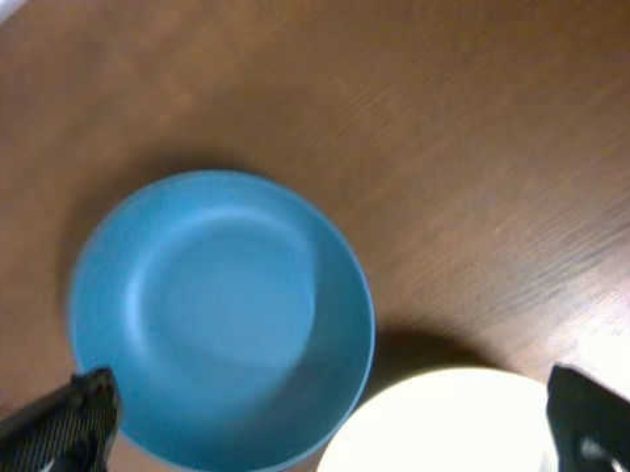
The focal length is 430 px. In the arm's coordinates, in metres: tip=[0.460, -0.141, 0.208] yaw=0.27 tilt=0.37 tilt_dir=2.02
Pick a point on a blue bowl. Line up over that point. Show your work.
Blue bowl: at (221, 300)
Spot straight below the gripper: (345, 269)
Offset right in the picture ≈ -0.094 m
Offset up in the picture ≈ -0.030 m
Picture right, in the arm's axes = (cos(yaw), sin(yaw)) = (cos(0.27), sin(0.27)) = (0.964, 0.267)
Picture up, in the arm's axes = (-sin(yaw), cos(yaw)) = (-0.267, 0.964)
Move = offset right * picture right + offset up * picture up = -0.094 * (0.964, 0.267) + (-0.030) * (-0.267, 0.964) = (-0.083, -0.054) m
Goal = tip + move = (0.460, -0.141) + (-0.083, -0.054) = (0.377, -0.195) m
Length of the move = sqrt((-0.083)^2 + (-0.054)^2) = 0.099 m
Lined up already (within 0.02 m)? 0.099 >= 0.02, so no
